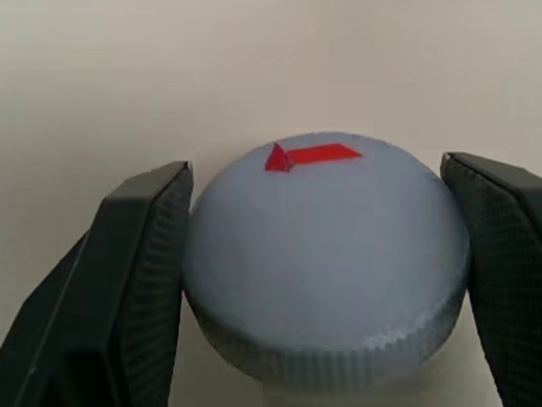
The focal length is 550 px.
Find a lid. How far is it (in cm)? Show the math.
Pixel: (324, 255)
Opposite edges: (183, 262), (468, 262)
Size in pixels = 468 − 183 = 285 px
True size ≈ 4.3 cm
Depth = focal length × true size / size in pixels = 550 × 4.3 / 285 = 8.3 cm
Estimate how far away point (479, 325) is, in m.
0.082
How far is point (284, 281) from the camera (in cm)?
7.6
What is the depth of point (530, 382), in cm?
6.6
